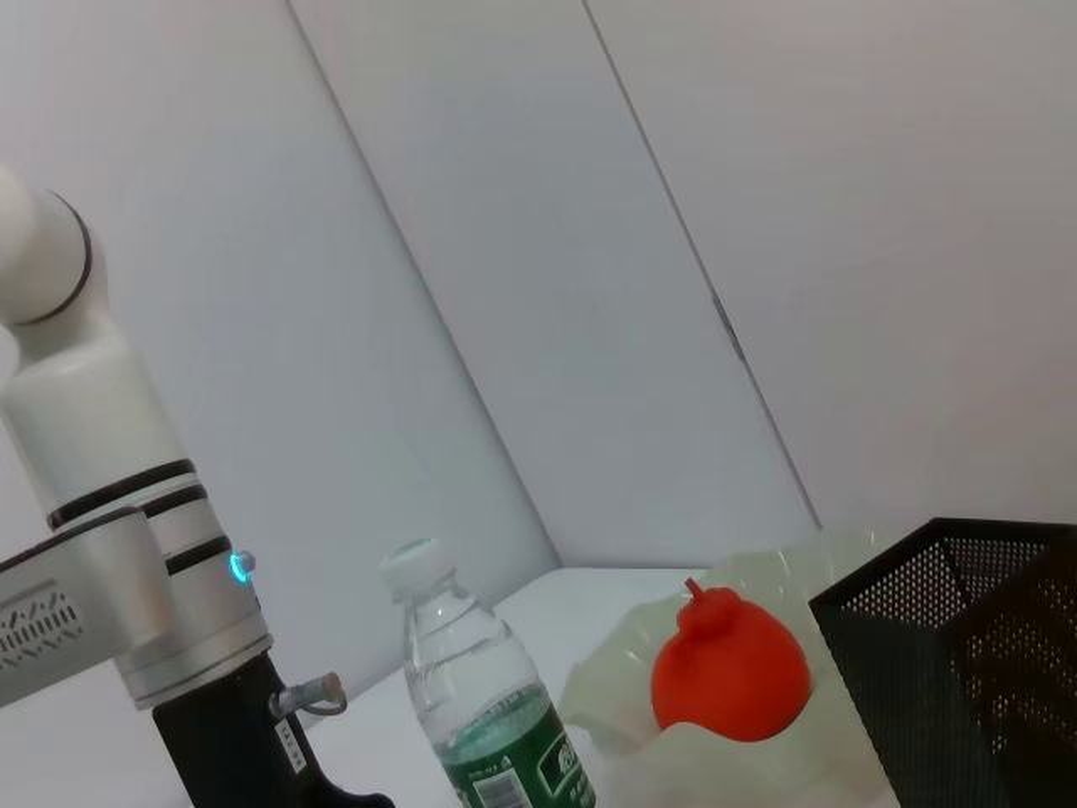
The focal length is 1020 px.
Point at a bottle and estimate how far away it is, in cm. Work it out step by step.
Position in the image: (490, 716)
Edge pixels: (417, 715), (532, 660)
Size in the image = √((532 − 417)² + (715 − 660)²) = 127 px
True size ≈ 5.9 cm
Depth = focal length × true size / size in the image = 1020 × 5.9 / 127 = 47.4 cm
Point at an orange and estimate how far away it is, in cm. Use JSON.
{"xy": [726, 660], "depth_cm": 53.1}
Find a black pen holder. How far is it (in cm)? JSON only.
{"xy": [960, 648], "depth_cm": 33.0}
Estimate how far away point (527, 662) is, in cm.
48.8
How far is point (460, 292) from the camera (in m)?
0.966
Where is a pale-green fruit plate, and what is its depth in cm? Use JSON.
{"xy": [615, 694], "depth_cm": 57.3}
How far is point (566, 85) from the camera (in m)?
0.708
